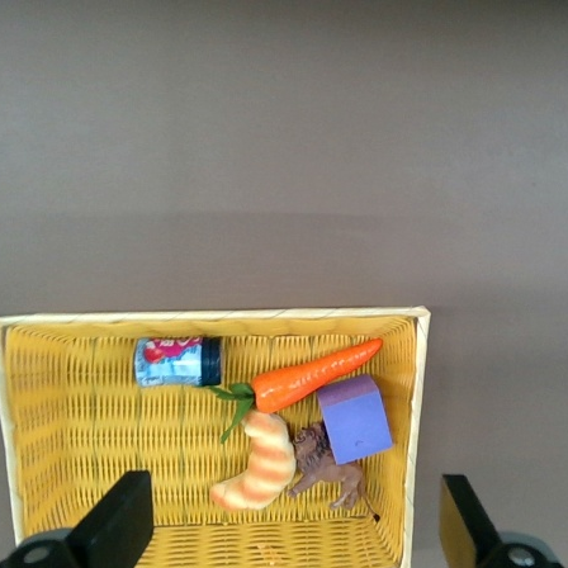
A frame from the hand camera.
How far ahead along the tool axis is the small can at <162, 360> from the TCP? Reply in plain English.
Depth-wise, along the approach, the small can at <162, 360> lies in front of the fingers by 293 mm.

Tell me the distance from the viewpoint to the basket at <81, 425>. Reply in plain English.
Measured from the camera, the basket at <81, 425> is 506 mm away.

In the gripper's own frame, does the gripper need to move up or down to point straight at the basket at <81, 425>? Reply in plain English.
In the gripper's own frame, pointing straight at the basket at <81, 425> requires the gripper to move down.

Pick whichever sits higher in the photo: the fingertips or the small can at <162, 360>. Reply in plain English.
In the photo, the small can at <162, 360> appears higher than the fingertips.

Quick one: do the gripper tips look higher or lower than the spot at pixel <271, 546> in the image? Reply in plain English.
In the image, the gripper tips appear higher than the spot at pixel <271, 546>.

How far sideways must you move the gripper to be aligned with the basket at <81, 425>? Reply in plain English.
Measured left/right from the fingertips, the basket at <81, 425> sits 248 mm left.

